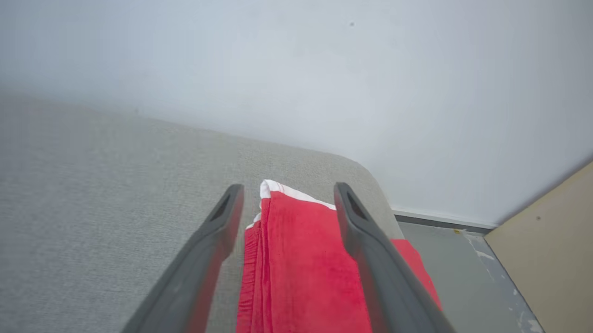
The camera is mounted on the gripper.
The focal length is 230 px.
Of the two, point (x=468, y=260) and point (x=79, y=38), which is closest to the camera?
Point (x=79, y=38)

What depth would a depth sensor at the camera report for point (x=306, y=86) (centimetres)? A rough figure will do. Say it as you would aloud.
Forty-nine centimetres

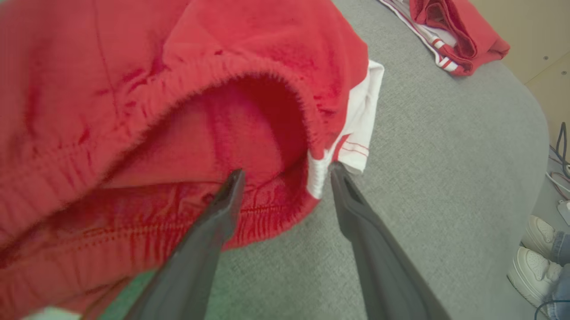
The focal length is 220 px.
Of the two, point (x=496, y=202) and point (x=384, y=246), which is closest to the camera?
Point (x=384, y=246)

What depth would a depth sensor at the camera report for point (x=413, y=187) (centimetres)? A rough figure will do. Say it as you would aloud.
Fifteen centimetres

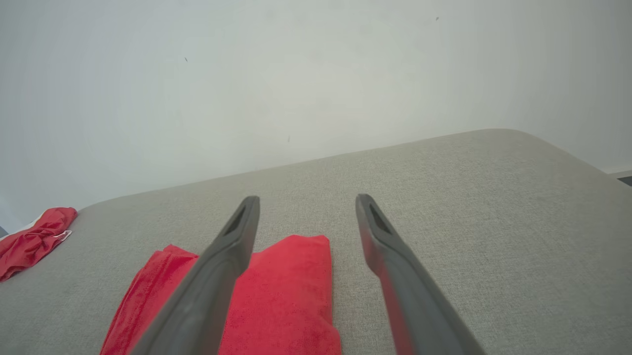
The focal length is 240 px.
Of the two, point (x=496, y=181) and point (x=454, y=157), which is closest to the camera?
Point (x=496, y=181)

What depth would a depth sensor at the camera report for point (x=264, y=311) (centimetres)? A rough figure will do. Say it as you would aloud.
Nineteen centimetres

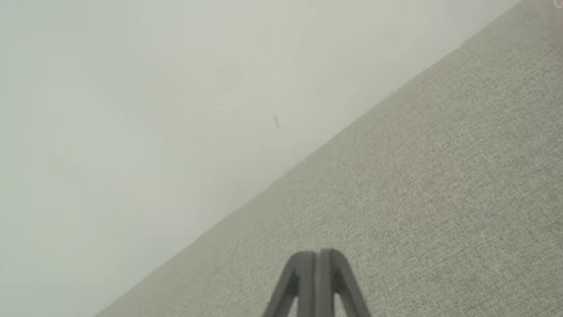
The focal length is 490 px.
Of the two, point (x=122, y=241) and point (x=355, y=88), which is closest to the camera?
Point (x=355, y=88)

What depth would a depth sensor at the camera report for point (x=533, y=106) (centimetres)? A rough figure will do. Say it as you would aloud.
Thirty centimetres

